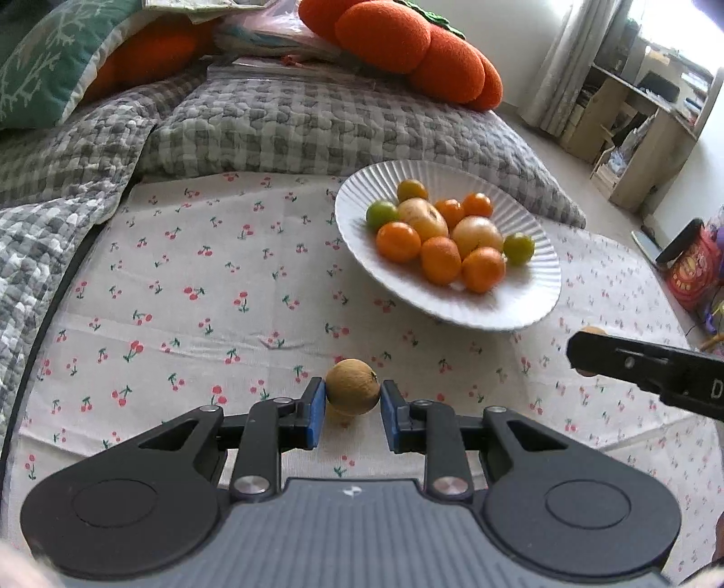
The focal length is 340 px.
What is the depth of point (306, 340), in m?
0.240
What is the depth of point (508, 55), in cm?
162.6
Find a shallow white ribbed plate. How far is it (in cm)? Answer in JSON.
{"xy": [480, 312], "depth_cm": 23.9}
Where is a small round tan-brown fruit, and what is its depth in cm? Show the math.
Location: (353, 387)
Edge pixels: (334, 364), (364, 414)
Apparent size = √((364 - 334)² + (414 - 364)²) = 58 px
Real size ≈ 2.6 cm
Distance from the camera = focal length · real size / apparent size = 340 · 2.6 / 58 = 15.2 cm
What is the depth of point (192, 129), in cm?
30.1
